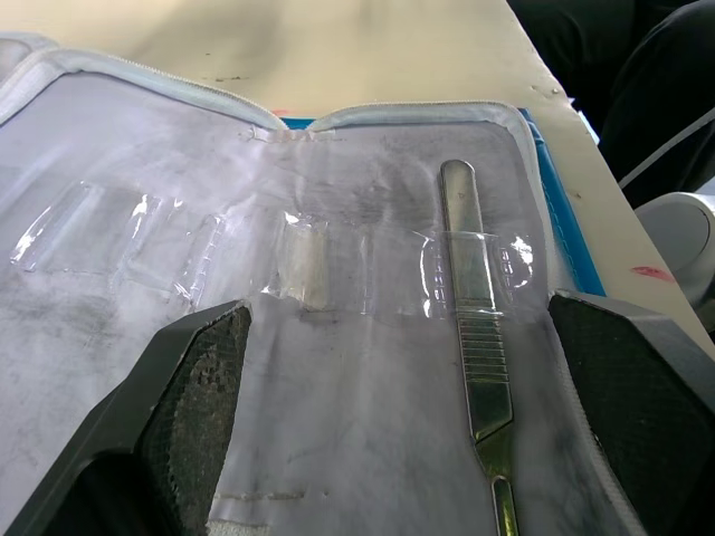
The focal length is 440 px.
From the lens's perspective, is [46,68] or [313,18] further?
[313,18]

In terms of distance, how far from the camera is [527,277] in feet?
0.363

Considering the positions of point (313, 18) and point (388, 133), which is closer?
point (388, 133)

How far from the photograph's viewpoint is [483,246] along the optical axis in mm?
119

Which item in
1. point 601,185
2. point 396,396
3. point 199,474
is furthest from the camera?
point 601,185

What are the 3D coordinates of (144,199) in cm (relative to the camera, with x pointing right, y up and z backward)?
(-6.2, 2.0, -12.7)

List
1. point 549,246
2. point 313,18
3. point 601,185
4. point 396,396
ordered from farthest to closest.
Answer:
point 313,18 → point 601,185 → point 549,246 → point 396,396

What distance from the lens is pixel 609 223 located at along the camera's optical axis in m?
0.128

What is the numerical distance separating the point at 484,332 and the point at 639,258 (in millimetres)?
54

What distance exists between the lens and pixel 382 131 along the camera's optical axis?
0.160 metres

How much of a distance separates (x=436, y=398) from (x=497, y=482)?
19 mm

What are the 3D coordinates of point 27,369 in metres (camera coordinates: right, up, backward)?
(-0.068, -0.021, -0.090)

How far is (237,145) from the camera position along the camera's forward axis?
152 millimetres

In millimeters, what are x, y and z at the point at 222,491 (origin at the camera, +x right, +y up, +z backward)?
(-24, -41, -79)

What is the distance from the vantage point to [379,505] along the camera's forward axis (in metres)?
0.078

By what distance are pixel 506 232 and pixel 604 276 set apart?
0.028 meters

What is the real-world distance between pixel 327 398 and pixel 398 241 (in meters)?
0.048

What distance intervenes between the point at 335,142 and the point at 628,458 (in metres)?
0.124

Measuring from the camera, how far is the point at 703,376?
0.200ft

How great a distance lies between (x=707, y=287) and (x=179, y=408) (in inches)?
12.92

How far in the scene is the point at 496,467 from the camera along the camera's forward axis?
0.082 m

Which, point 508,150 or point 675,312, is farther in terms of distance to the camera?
point 508,150

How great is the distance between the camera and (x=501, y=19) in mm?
249
